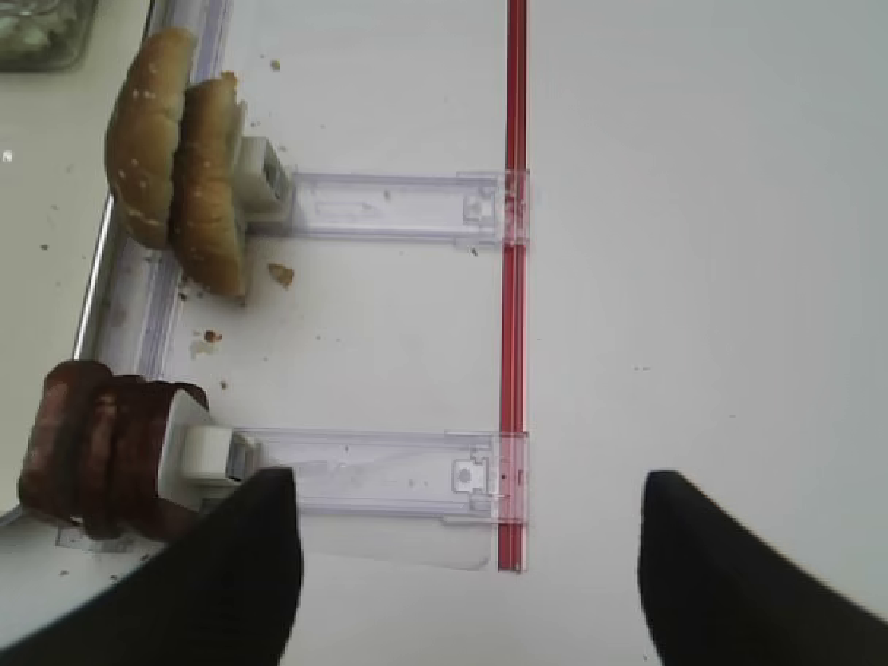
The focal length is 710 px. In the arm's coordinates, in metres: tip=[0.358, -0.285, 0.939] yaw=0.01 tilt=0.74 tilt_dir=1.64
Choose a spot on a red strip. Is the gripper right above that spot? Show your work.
Red strip: at (511, 558)
Spot straight below the gripper: (490, 567)
Error right in the picture ≈ 0.009 m
Error up in the picture ≈ 0.004 m
Picture right, in the arm's axes = (cos(yaw), sin(yaw)) = (cos(0.01), sin(0.01)) = (1.000, 0.010)
Picture up, in the arm's axes = (-sin(yaw), cos(yaw)) = (-0.010, 1.000)
Move = error right × picture right + error up × picture up = 0.009 × (1.000, 0.010) + 0.004 × (-0.010, 1.000) = (0.009, 0.004) m
Target = tip + move = (0.358, -0.285) + (0.009, 0.004) = (0.367, -0.281) m
Distance to move = √(0.009² + 0.004²) = 0.010 m
Lined up (within 0.02 m)? 0.010 < 0.02, so yes
